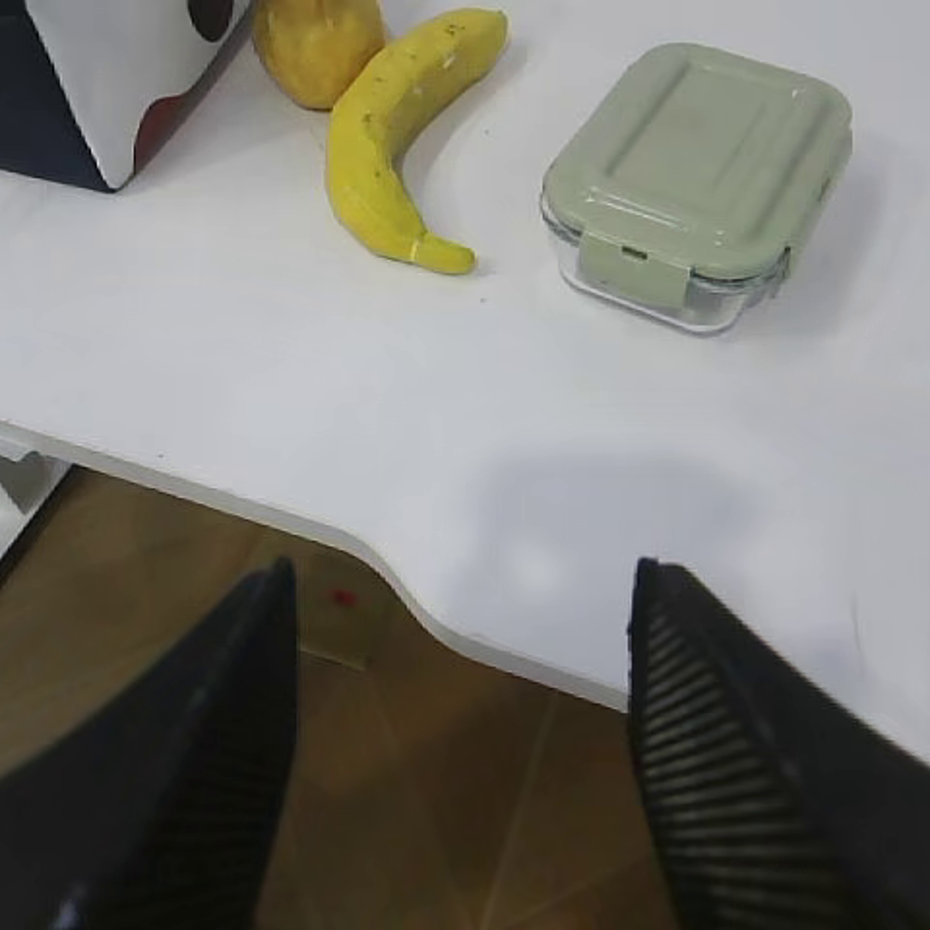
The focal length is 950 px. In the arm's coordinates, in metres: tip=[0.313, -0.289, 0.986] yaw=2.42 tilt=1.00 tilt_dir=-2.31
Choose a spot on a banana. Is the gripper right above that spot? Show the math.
Banana: pixel (398, 130)
Going straight down, the gripper lands at: (428, 873)
Error right in the image ≈ -0.017 m
Error up in the image ≈ 0.326 m
Image right, in the arm's axes = (cos(yaw), sin(yaw)) = (cos(2.42), sin(2.42)) = (-0.751, 0.661)
Image up, in the arm's axes = (-sin(yaw), cos(yaw)) = (-0.661, -0.751)
Move = error right × image right + error up × image up = -0.017 × (-0.751, 0.661) + 0.326 × (-0.661, -0.751) = (-0.203, -0.256) m
Goal = tip + move = (0.313, -0.289) + (-0.203, -0.256) = (0.110, -0.545) m
Length of the move = √((-0.203)² + (-0.256)²) = 0.327 m
Lined up (within 0.02 m)? 0.327 ≥ 0.02, so no
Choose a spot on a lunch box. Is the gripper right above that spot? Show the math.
Lunch box: pixel (700, 179)
Going straight down, the gripper lands at: (428, 873)
Error right in the image ≈ 0.107 m
Error up in the image ≈ 0.248 m
Image right, in the arm's axes = (cos(yaw), sin(yaw)) = (cos(2.42), sin(2.42)) = (-0.751, 0.661)
Image up, in the arm's axes = (-sin(yaw), cos(yaw)) = (-0.661, -0.751)
Move = error right × image right + error up × image up = 0.107 × (-0.751, 0.661) + 0.248 × (-0.661, -0.751) = (-0.244, -0.116) m
Goal = tip + move = (0.313, -0.289) + (-0.244, -0.116) = (0.069, -0.405) m
Length of the move = √((-0.244)² + (-0.116)²) = 0.270 m
Lined up (within 0.02 m)? 0.270 ≥ 0.02, so no
